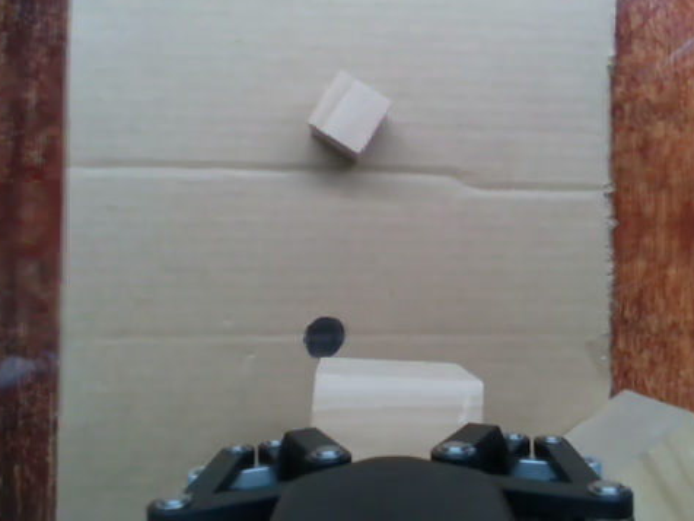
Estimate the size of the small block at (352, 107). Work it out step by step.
Real span ~ 3.3 cm
Endpoints: (330, 143), (366, 86)
Apparent span = sqrt((366 - 330)**2 + (143 - 86)**2) = 67 px
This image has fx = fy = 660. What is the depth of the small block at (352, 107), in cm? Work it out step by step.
Depth = focal length * real span / apparent span = 660 * 3.3 / 67 = 32.5 cm
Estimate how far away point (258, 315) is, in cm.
34.6
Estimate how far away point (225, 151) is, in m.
0.346
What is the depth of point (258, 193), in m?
0.347
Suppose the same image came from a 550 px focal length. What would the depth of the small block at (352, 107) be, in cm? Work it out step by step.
Depth = focal length * real span / apparent span = 550 * 3.3 / 67 = 27.1 cm
